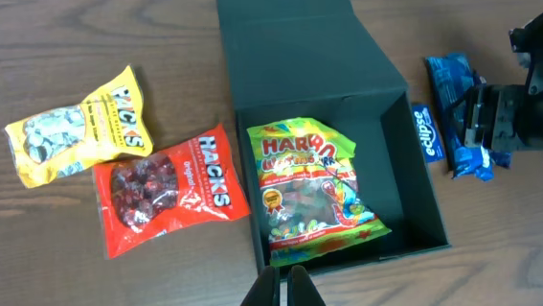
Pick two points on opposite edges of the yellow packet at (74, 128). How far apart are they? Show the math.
True size ≈ 15.3 cm
Edge pixels: (10, 146), (141, 110)
Apparent size = √((141 − 10)² + (146 − 110)²) = 136 px
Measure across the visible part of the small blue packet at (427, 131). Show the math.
True size ≈ 7.7 cm
Edge pixels: (419, 105), (436, 160)
Apparent size = √((436 − 419)² + (160 − 105)²) = 58 px
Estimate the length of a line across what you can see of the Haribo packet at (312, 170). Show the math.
True size ≈ 16.0 cm
Edge pixels: (301, 118), (331, 251)
Apparent size = √((331 − 301)² + (251 − 118)²) = 136 px
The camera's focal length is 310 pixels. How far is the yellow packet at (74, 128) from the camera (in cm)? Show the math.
Distance from the camera = focal length × true size / apparent size = 310 × 15.3 / 136 = 34.9 cm
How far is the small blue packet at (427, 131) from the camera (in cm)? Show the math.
Distance from the camera = focal length × true size / apparent size = 310 × 7.7 / 58 = 41.2 cm
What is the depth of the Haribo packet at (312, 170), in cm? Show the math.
Distance from the camera = focal length × true size / apparent size = 310 × 16.0 / 136 = 36.5 cm
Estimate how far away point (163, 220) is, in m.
0.35
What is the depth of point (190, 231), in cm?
37.1
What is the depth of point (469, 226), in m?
0.41
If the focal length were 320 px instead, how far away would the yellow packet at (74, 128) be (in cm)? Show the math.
Distance from the camera = focal length × true size / apparent size = 320 × 15.3 / 136 = 36.0 cm
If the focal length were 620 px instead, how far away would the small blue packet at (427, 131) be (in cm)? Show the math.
Distance from the camera = focal length × true size / apparent size = 620 × 7.7 / 58 = 82.3 cm
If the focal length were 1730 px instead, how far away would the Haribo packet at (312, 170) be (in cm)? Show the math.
Distance from the camera = focal length × true size / apparent size = 1730 × 16.0 / 136 = 203.5 cm
